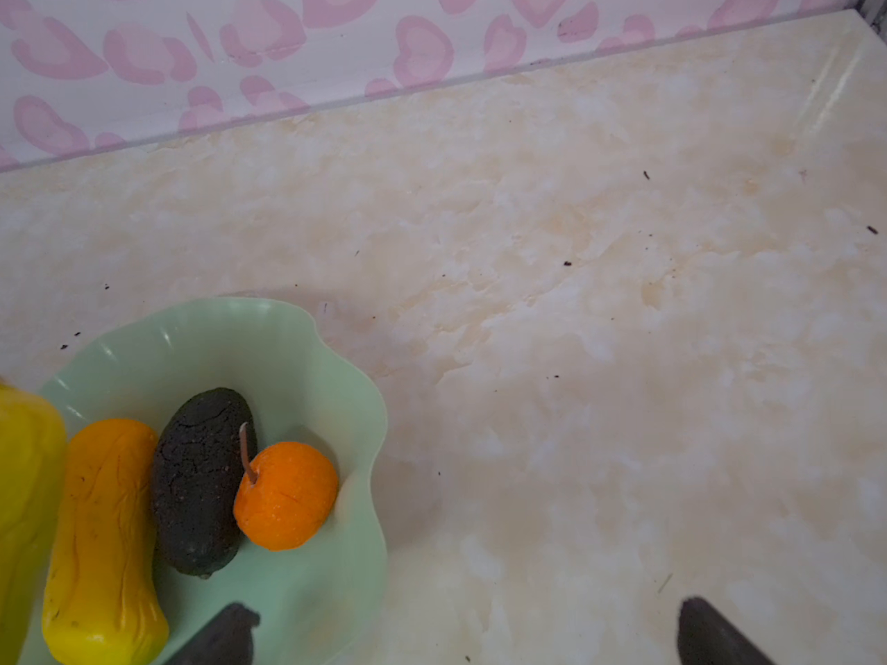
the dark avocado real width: 1.7 inches
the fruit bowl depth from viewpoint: 10.5 inches
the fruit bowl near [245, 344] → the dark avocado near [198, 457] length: 2.5 inches
